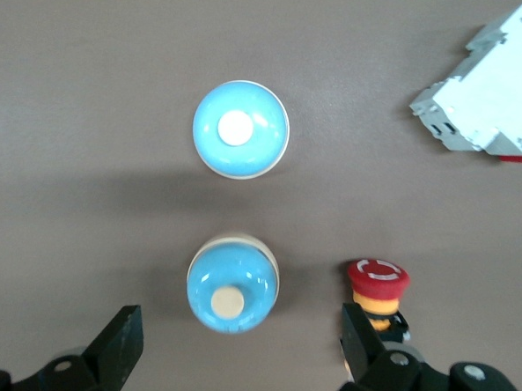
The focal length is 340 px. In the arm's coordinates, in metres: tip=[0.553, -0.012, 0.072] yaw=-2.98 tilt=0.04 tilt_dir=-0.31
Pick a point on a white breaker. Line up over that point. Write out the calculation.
White breaker: pixel (491, 102)
Where the gripper would land: (248, 276)
Error right in the picture ≈ 0.140 m
Error up in the picture ≈ 0.102 m
Picture right, in the arm's axes = (cos(yaw), sin(yaw)) = (cos(-2.98), sin(-2.98)) = (-0.987, -0.161)
Picture up, in the arm's axes = (-sin(yaw), cos(yaw)) = (0.161, -0.987)
Move = error right × picture right + error up × picture up = 0.140 × (-0.987, -0.161) + 0.102 × (0.161, -0.987) = (-0.122, -0.123) m
Goal = tip + move = (0.553, -0.012) + (-0.122, -0.123) = (0.431, -0.135) m
Distance to move = √((-0.122)² + (-0.123)²) = 0.173 m
Lined up already (within 0.02 m)? 0.173 ≥ 0.02, so no
